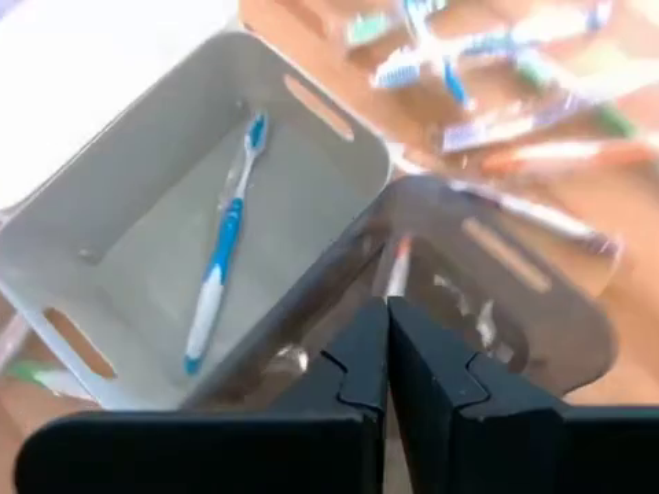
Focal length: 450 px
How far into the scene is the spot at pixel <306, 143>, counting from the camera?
32.3 centimetres
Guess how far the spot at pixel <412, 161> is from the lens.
31.5 centimetres
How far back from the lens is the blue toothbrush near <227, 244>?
30.8 centimetres
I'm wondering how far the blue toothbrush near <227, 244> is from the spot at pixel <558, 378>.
23.2 centimetres
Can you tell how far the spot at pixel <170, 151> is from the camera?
30.1 centimetres
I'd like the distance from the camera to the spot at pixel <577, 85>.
31.7 centimetres
